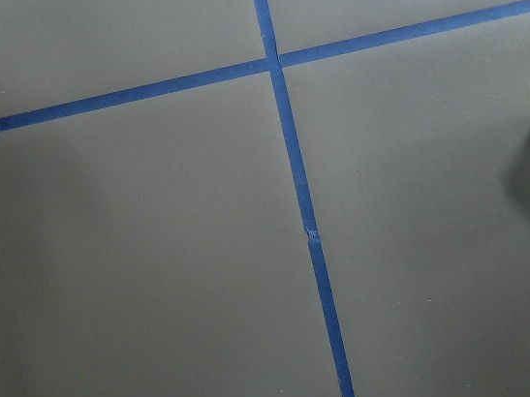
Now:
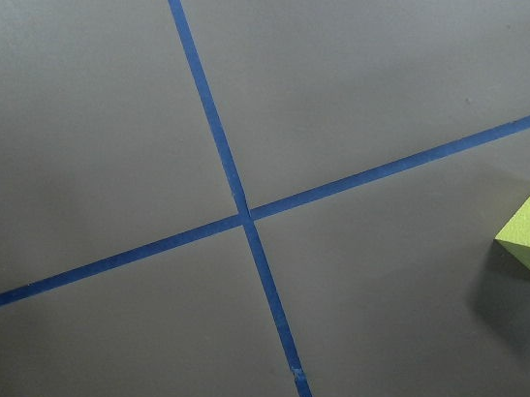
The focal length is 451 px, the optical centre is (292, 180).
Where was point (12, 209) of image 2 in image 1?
[15, 27]
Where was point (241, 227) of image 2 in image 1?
[268, 72]
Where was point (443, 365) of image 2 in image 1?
[466, 243]
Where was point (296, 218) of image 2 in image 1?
[329, 69]
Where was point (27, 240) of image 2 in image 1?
[31, 63]
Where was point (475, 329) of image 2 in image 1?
[505, 209]
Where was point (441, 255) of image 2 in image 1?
[481, 126]
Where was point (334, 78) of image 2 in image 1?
out of view
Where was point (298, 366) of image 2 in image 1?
[314, 228]
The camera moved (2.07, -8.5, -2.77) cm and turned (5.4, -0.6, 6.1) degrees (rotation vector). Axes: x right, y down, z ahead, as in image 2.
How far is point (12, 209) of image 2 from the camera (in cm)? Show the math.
Same point in image 1: (15, 27)
Lens distortion: small
Corrected for the turn = (15, 27) rotated by (-5.4, 0.6, -6.1) degrees = (16, 103)
Disparity in y = 103 - 209 = -106 px
Pixels from centre = 103 - 180 = -77 px
Depth = (focal length · move down - pixels from centre · move ahead) / disparity = (451 · (-8.5) - (-77) · (-2.77)) / (-106) = (-3833.5 - 213.29) / (-106) = -4046.79 / (-106) = 38.2 cm
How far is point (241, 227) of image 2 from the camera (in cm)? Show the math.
Same point in image 1: (268, 72)
Lens distortion: small
Corrected for the turn = (268, 72) rotated by (-5.4, 0.6, -6.1) degrees = (264, 119)
Disparity in y = 119 - 227 = -108 px
Pixels from centre = 119 - 180 = -61 px
Depth = (focal length · move down - pixels from centre · move ahead) / disparity = (451 · (-8.5) - (-61) · (-2.77)) / (-108) = (-3833.5 - 168.97) / (-108) = -4002.47 / (-108) = 37.1 cm
